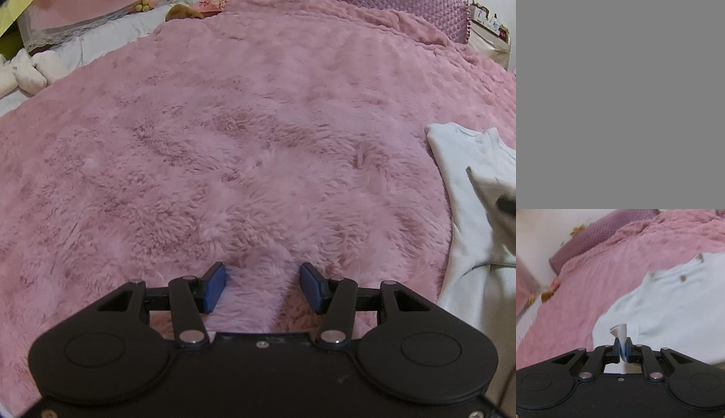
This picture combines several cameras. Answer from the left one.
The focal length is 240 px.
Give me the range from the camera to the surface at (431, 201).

18.9 centimeters.

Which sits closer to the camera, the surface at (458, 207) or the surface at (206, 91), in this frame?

The surface at (458, 207).

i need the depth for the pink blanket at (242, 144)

23.1 centimeters.

